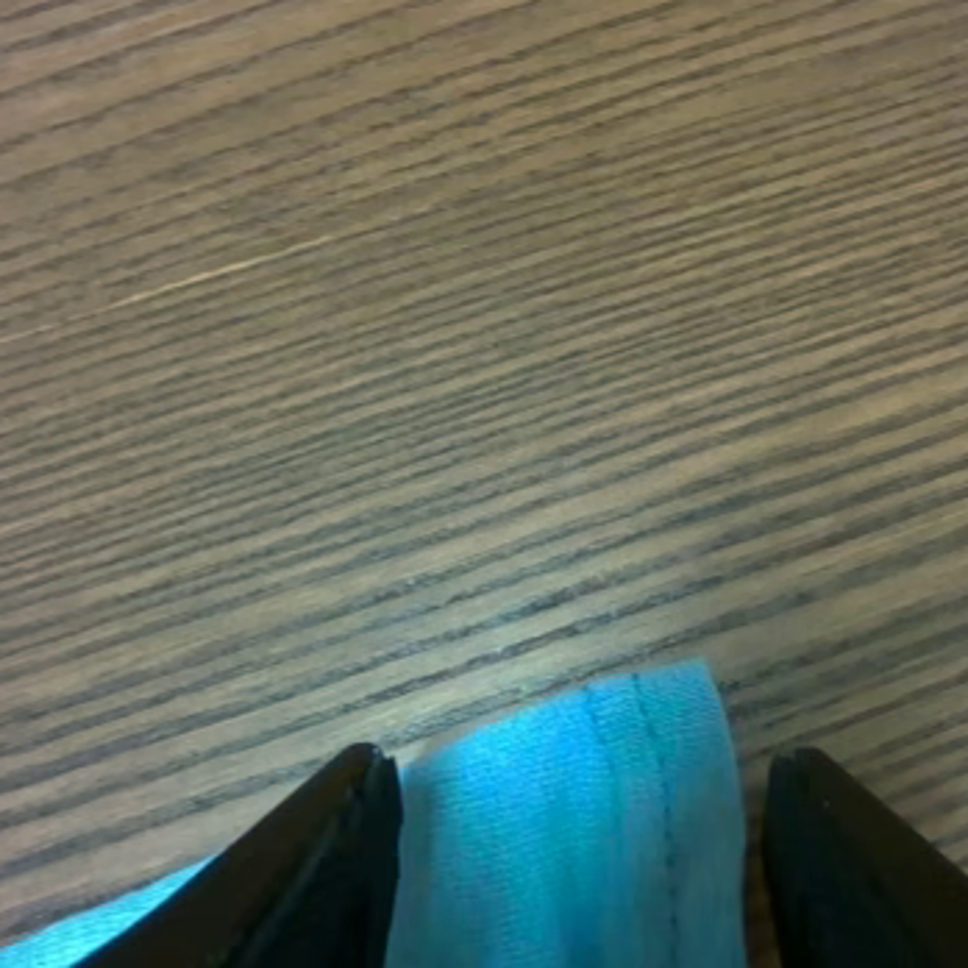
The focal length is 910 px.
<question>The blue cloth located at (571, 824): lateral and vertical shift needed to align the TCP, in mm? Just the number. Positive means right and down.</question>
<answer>-1, 10</answer>
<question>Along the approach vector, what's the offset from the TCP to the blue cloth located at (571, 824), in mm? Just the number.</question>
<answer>5</answer>
